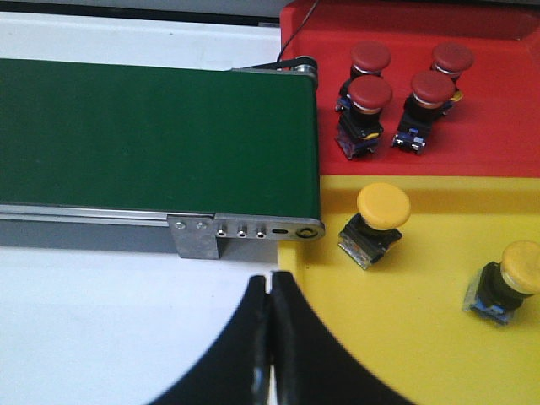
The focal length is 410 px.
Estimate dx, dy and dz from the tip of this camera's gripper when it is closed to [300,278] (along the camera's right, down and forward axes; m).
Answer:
(0.023, 0.035, 0.207)

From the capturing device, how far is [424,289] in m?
0.340

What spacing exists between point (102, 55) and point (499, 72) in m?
0.465

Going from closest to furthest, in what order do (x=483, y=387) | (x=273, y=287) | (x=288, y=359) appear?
1. (x=288, y=359)
2. (x=273, y=287)
3. (x=483, y=387)

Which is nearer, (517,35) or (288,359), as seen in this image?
(288,359)

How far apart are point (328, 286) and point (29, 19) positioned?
0.487 m

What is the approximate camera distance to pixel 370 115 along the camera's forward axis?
1.199 feet

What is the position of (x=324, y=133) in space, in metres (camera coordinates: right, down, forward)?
(0.059, -0.061, 0.431)

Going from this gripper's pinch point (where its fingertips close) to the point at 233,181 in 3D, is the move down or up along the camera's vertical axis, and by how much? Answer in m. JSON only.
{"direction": "up", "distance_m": 0.040}

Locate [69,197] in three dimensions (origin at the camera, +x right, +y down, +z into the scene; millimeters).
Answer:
(-140, 4, 297)

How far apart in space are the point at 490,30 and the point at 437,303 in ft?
1.213

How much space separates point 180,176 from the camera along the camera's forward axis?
311 mm

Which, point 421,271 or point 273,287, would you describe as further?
point 421,271

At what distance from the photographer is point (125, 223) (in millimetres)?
303

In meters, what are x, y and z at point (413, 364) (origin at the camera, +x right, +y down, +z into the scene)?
(0.107, 0.126, 0.307)

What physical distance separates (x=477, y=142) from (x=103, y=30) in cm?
44.9

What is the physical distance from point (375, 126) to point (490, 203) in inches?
4.83

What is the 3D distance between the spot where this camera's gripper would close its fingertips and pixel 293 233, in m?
0.188

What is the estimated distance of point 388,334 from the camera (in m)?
0.319

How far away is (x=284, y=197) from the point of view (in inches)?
11.97

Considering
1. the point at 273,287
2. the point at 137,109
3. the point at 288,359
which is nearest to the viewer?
the point at 288,359

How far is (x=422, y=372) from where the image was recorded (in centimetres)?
30.5

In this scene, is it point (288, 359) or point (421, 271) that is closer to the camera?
point (288, 359)

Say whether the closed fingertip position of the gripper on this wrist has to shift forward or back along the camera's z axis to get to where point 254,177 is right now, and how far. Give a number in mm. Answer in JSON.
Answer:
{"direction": "forward", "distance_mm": 197}

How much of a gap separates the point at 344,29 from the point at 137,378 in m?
0.443

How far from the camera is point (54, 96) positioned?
348mm

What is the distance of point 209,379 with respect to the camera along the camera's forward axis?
6.7 centimetres
